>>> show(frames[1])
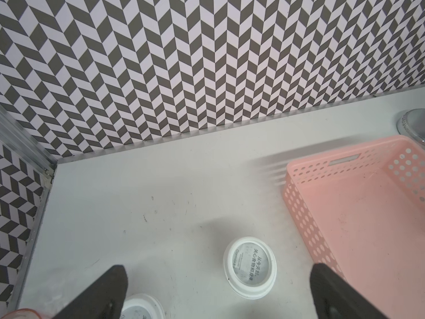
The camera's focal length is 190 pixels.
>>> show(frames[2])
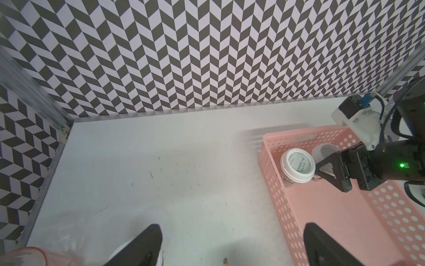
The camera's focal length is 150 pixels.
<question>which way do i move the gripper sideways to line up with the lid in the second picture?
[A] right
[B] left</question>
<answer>[A] right</answer>
